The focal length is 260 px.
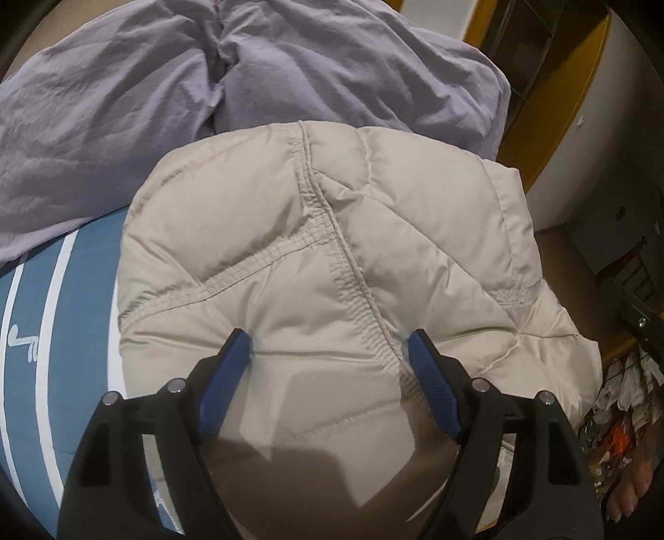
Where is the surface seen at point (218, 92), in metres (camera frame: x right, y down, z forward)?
(-0.153, -0.244, 0.258)

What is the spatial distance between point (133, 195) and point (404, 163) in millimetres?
360

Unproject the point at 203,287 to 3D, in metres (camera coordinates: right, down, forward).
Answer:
(-0.063, 0.008, 0.115)

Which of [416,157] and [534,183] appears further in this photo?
[534,183]

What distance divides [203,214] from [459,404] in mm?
136

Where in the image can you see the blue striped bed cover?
[83, 299]

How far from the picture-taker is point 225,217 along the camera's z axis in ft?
0.377

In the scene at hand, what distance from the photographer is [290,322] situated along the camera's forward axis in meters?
0.112

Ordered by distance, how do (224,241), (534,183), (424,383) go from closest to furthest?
(424,383)
(224,241)
(534,183)

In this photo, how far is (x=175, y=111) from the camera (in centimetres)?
24.2

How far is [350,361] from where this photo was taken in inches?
4.26

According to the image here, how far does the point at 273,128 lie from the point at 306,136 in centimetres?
2.3

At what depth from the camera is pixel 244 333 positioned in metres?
0.105

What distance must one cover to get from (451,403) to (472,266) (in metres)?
0.075

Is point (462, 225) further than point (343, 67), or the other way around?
point (343, 67)

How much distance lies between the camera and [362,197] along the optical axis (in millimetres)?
120

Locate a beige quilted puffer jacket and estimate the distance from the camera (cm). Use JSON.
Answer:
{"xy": [332, 266], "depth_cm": 11.4}

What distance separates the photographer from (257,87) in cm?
25.0

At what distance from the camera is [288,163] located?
122 mm
